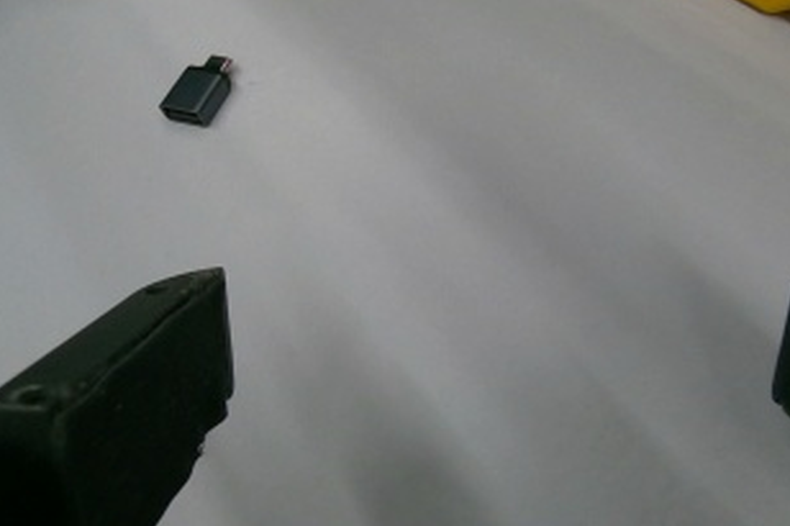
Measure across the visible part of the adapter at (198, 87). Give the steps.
Physical span ≈ 1.5 cm
Edge pixels: (181, 76), (222, 103)
Apparent span = √((222 − 181)² + (103 − 76)²) = 49 px
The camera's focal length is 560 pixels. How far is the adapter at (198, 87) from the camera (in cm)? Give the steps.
Depth = focal length × physical span / apparent span = 560 × 1.5 / 49 = 17.1 cm
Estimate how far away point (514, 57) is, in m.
0.19
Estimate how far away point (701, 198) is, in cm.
15.5
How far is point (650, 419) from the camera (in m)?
0.12
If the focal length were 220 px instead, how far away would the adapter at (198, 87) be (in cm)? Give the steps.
Depth = focal length × physical span / apparent span = 220 × 1.5 / 49 = 6.7 cm
